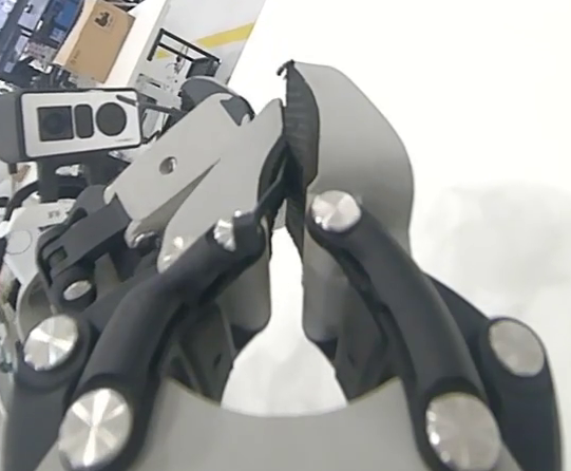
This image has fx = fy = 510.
> What is the depth value of the spot at (x=397, y=63)? Measure in mm. Number only.
352
> In this image, is the spot at (x=337, y=2) over 670 mm away from the camera?
no
> How do the spot at (x=396, y=57) and the spot at (x=437, y=166) compare, which is closer to the camera?
spot at (x=437, y=166)
> Seen from the camera, which is farther off, the spot at (x=489, y=282) or the spot at (x=430, y=188)?
spot at (x=430, y=188)
> How much distance separates the camera from the spot at (x=417, y=135)? Measure in mm. Number only.
319
> Estimate how far the spot at (x=417, y=135) lies from the spot at (x=337, y=2) in the physical scene. Measure in mm. Number only.
217
